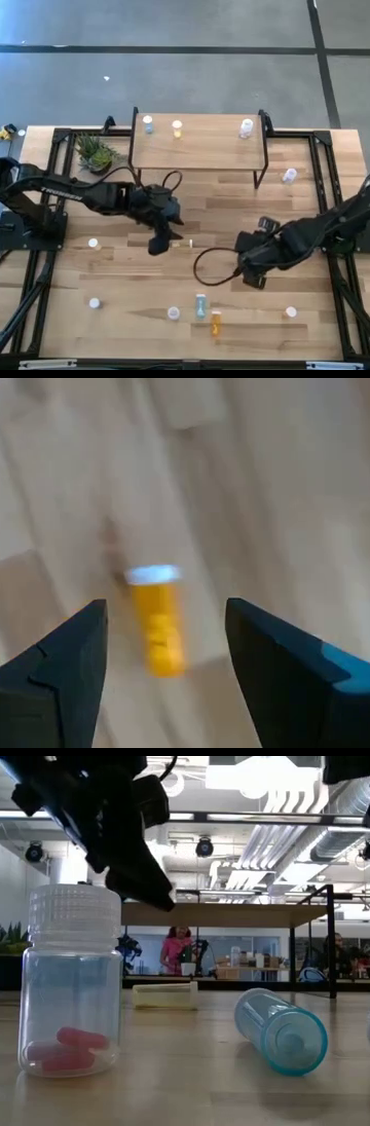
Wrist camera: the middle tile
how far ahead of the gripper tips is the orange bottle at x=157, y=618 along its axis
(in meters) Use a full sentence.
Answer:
Counting only the direction the gripper points, the orange bottle at x=157, y=618 is ahead of the jaw tips by 0.089 meters.
